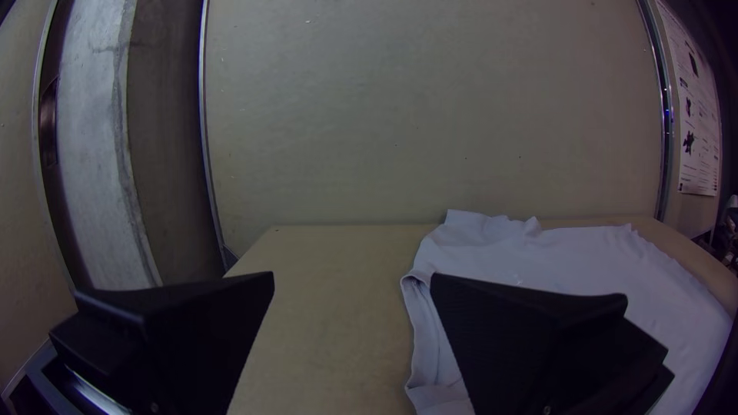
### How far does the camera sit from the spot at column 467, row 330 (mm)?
74 millimetres

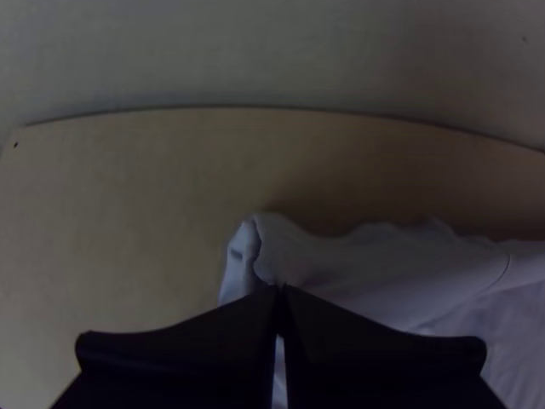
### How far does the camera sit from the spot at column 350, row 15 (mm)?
215 millimetres

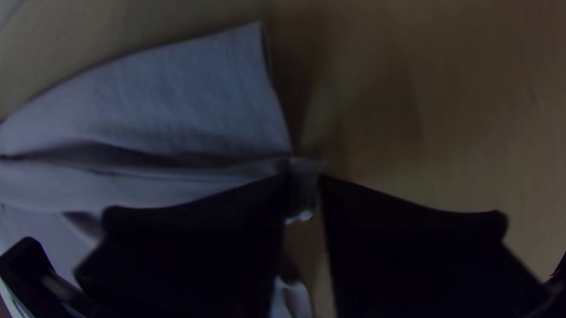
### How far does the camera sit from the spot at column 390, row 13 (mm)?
111 millimetres

